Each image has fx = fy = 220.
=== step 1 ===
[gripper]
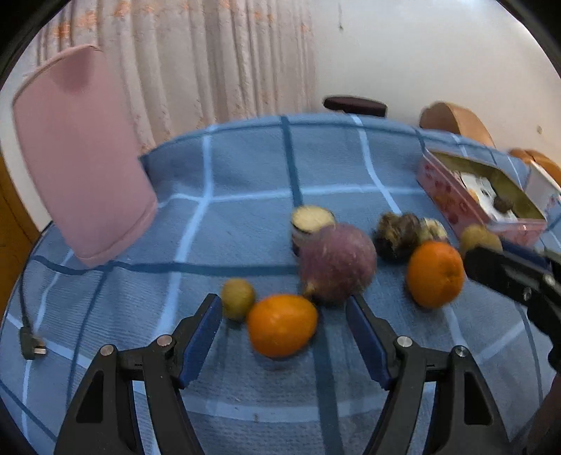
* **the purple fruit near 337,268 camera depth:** 116 mm
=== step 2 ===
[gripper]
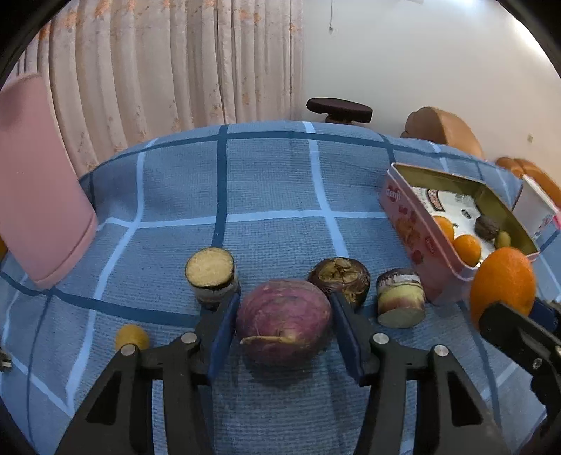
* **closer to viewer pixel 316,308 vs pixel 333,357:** pixel 316,308
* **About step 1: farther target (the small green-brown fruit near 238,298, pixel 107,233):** pixel 107,233
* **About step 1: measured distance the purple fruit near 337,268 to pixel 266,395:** 85 mm
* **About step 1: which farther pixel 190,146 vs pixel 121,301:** pixel 190,146
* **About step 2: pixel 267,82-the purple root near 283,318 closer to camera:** the purple root near 283,318
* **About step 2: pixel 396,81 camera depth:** 1562 mm
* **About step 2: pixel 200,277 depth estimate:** 125 mm
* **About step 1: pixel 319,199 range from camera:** 225 mm
